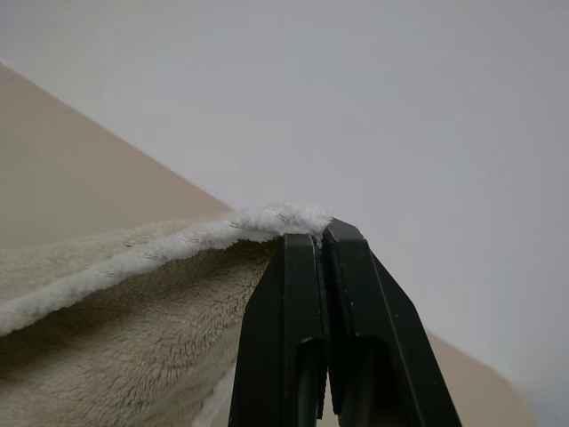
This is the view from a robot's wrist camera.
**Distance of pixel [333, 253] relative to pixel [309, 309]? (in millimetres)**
I get 17 mm.

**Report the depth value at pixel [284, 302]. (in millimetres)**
Roughly 66 mm from the viewpoint.

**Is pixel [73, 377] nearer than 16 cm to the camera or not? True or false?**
True

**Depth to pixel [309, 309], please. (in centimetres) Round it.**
It's roughly 6 cm from the lens.

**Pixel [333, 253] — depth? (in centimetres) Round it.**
Close to 8 cm.

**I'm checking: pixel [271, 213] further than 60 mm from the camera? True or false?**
True

